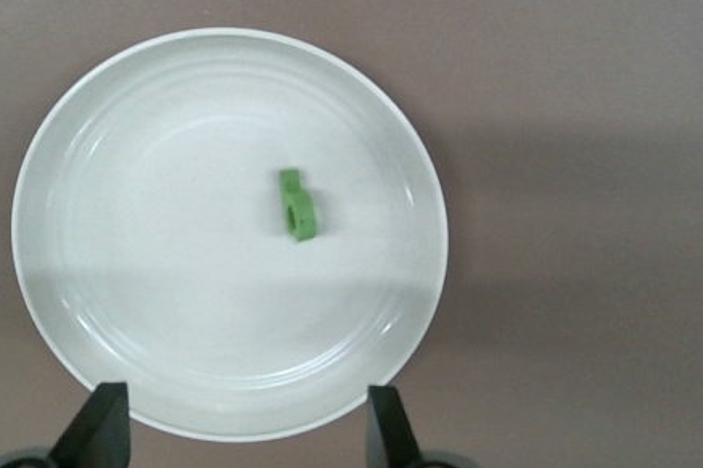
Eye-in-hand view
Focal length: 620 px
Distance the end effector must still advance to come level with the beige plate at column 161, row 219?
roughly 5.6 inches
Does the direction the gripper faces take it within 1.4 inches of the beige plate at column 161, row 219?
no
